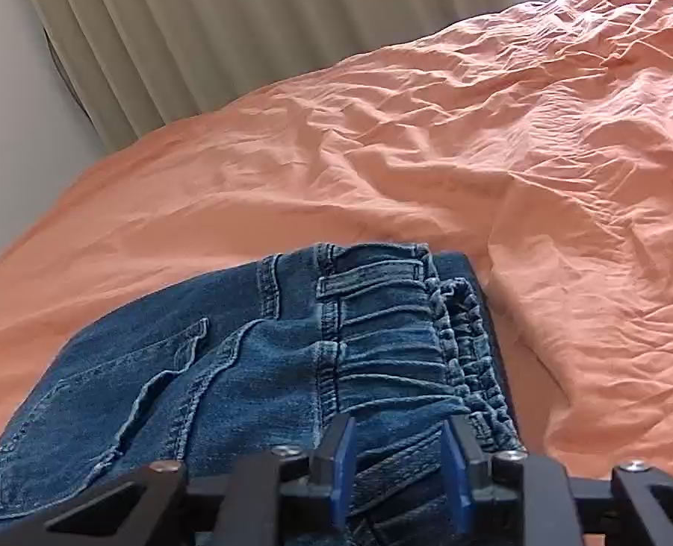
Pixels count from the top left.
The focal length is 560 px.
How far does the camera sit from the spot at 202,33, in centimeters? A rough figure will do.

Estimated at 156 centimeters.

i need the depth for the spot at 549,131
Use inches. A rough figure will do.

It's 16 inches away.

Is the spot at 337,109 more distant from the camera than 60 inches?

no

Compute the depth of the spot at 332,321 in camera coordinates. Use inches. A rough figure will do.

About 10 inches.

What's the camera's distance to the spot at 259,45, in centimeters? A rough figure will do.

The depth is 154 centimeters.

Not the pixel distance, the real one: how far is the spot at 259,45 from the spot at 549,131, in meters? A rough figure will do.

They're about 1.31 meters apart.

